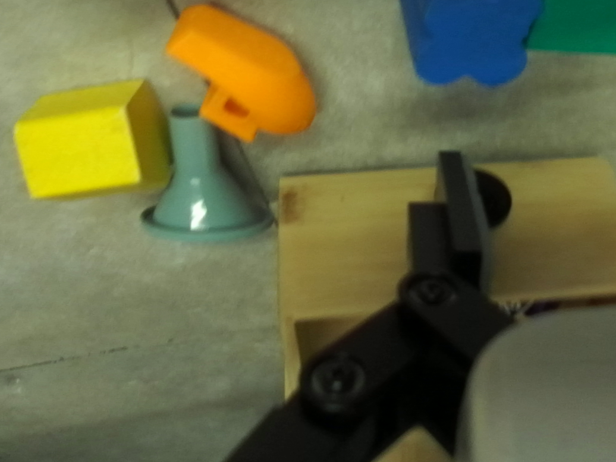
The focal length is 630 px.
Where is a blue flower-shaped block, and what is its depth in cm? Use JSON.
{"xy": [468, 0], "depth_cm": 18.3}
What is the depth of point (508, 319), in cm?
9.8
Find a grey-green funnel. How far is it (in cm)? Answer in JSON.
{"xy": [201, 190], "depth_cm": 24.8}
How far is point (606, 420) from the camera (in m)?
0.068
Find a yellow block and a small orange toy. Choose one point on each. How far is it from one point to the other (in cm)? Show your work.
Yellow block: at (94, 139), depth ≈ 21.8 cm
Small orange toy: at (245, 72), depth ≈ 21.1 cm
Offset in the image plane ≈ 5.8 cm
Depth offset = 21.8 - 21.1 = 0.7 cm
Total distance = √(offset in the image plane² + depth offset²) = √(5.8² + 0.7²) = 5.8 cm
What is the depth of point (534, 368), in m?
0.074
